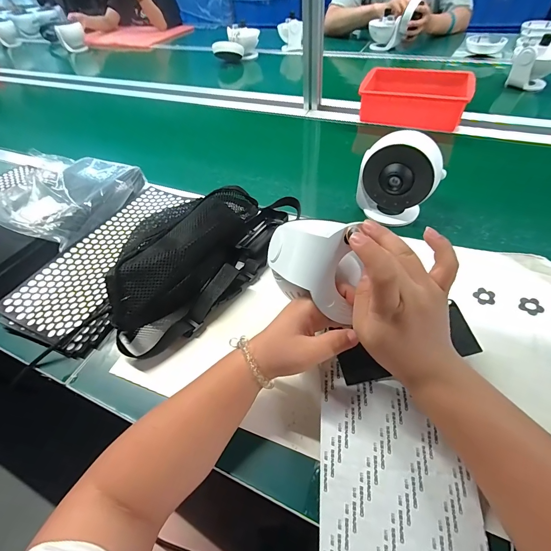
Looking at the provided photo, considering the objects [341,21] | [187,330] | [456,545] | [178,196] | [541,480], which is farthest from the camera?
[341,21]

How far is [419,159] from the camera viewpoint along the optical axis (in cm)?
45.8

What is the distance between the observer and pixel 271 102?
0.92 meters

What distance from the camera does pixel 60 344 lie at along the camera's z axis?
0.39 meters

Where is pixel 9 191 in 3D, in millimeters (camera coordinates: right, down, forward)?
(-470, -148, 553)

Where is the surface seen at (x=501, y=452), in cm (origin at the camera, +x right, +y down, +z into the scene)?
(16.8, 13.2, 23.3)

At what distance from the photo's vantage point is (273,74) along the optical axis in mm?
1330

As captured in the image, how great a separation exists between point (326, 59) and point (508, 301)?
121.8cm

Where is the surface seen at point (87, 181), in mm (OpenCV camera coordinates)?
(-336, -168, 560)

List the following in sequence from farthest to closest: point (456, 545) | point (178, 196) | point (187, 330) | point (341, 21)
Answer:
point (341, 21) → point (178, 196) → point (187, 330) → point (456, 545)

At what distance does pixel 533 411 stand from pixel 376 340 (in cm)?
22.9

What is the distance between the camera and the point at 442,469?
27.3cm

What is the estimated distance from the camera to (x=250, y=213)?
514 mm

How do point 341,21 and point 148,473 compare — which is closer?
point 148,473

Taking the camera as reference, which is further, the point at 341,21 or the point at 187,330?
the point at 341,21

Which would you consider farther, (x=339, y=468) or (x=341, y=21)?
(x=341, y=21)

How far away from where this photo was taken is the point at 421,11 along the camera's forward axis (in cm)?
108.4

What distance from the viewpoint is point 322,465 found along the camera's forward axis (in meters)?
0.28

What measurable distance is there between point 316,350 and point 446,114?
0.70m

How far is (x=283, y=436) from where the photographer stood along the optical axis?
0.32 meters

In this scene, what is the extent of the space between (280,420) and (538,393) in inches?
10.99

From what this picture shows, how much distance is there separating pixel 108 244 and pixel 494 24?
6.404ft

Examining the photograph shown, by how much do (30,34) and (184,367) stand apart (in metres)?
2.29
